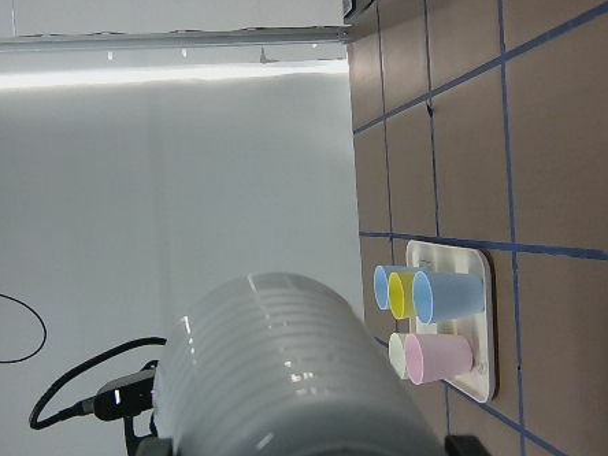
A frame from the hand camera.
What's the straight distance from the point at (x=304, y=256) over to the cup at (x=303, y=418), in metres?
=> 2.38 m
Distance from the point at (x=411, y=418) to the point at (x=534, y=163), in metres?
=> 0.70 m
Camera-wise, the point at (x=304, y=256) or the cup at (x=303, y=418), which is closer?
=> The cup at (x=303, y=418)
